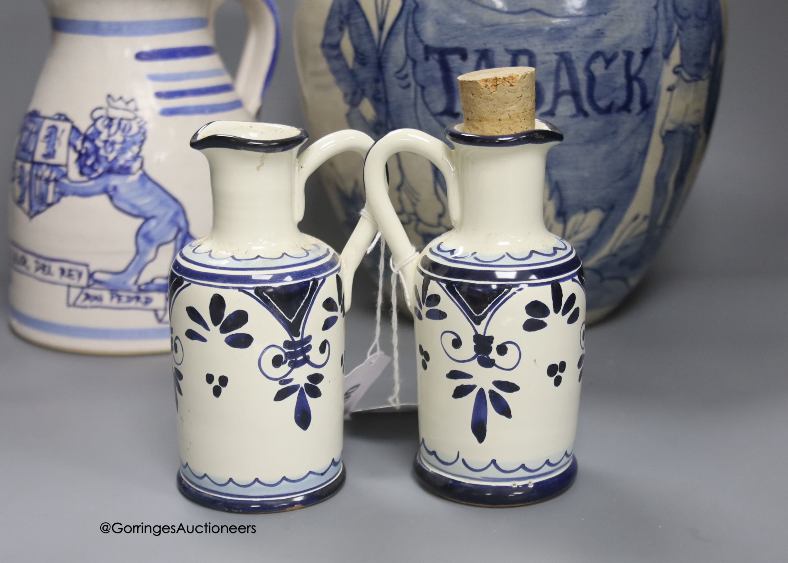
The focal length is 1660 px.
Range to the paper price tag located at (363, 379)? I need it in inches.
27.4

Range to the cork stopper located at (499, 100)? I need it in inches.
24.3

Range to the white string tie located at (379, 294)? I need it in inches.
27.8

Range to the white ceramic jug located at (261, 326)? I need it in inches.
24.4

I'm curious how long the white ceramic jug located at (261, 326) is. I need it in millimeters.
147

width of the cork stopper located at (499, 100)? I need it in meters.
0.027

